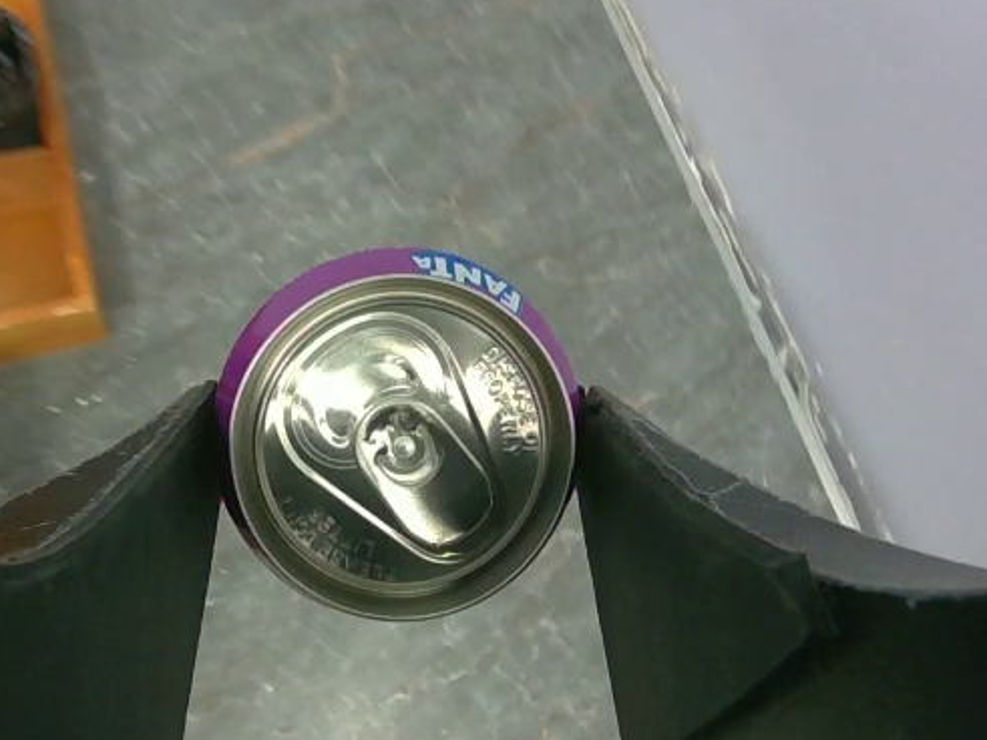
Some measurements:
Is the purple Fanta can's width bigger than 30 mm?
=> Yep
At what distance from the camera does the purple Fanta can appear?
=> 127 mm from the camera.
